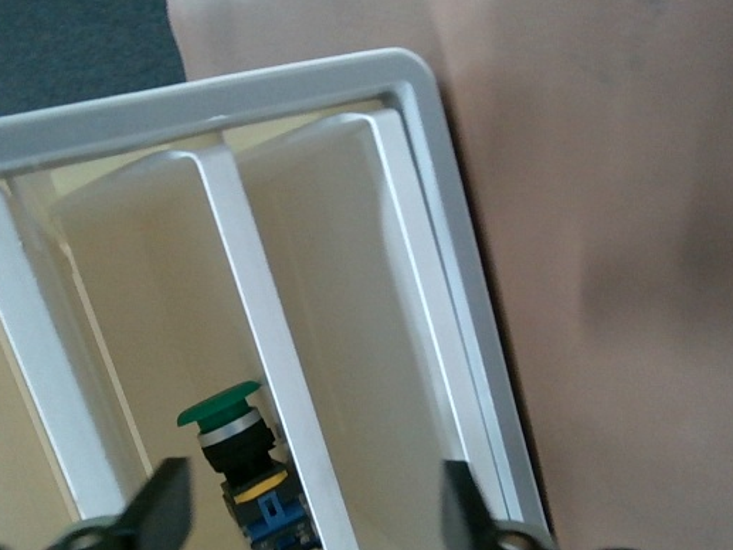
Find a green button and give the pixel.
<238, 457>
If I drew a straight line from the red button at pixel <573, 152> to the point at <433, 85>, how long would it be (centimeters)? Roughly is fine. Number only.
No red button in this image
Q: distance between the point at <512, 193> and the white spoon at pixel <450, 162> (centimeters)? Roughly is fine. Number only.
Can't see any white spoon
